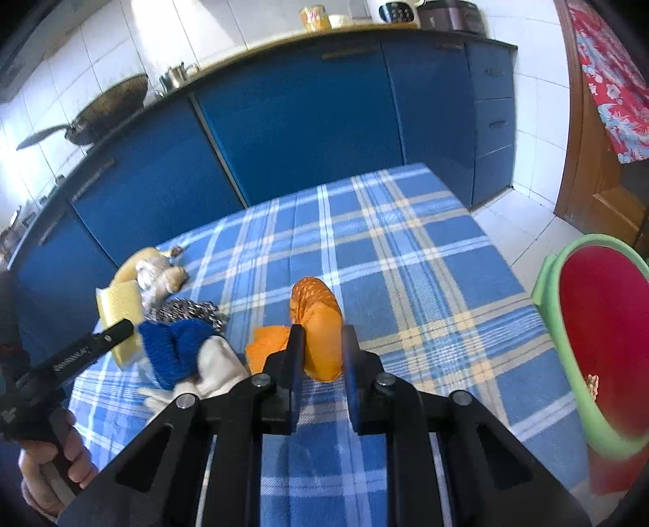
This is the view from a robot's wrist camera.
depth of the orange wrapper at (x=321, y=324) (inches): 5.0
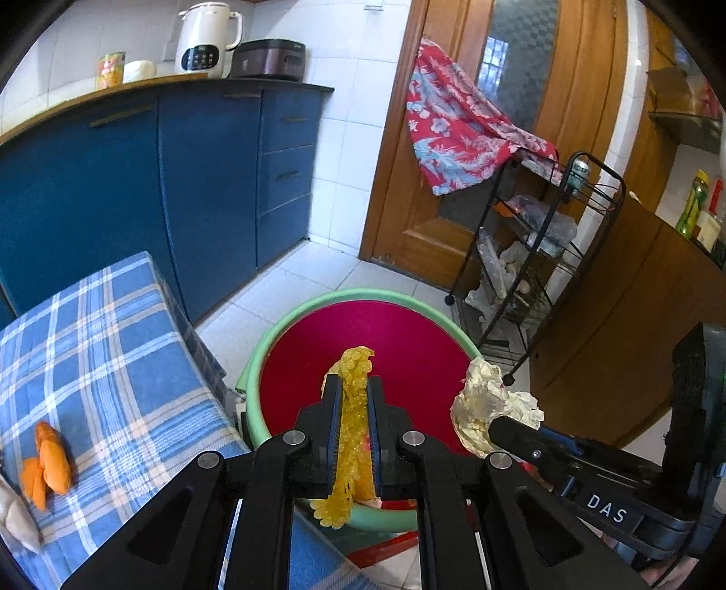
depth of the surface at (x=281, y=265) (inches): 47.8
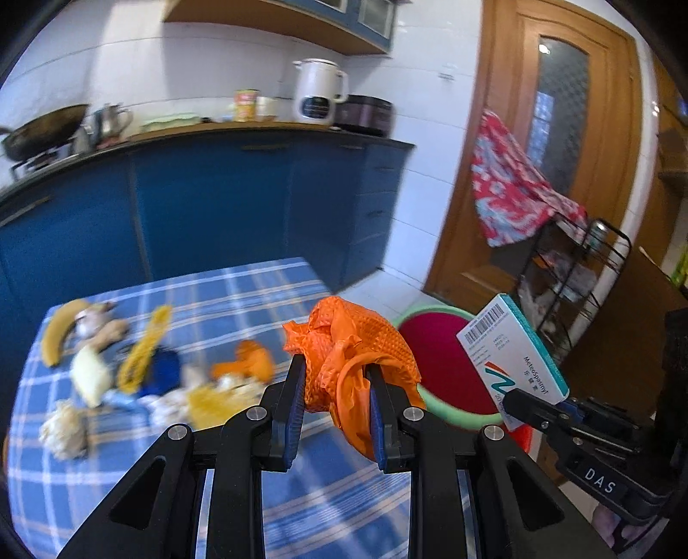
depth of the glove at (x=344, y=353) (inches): 4.2
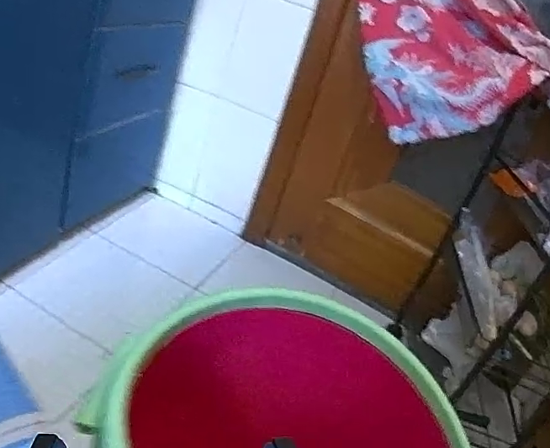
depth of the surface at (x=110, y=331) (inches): 38.4
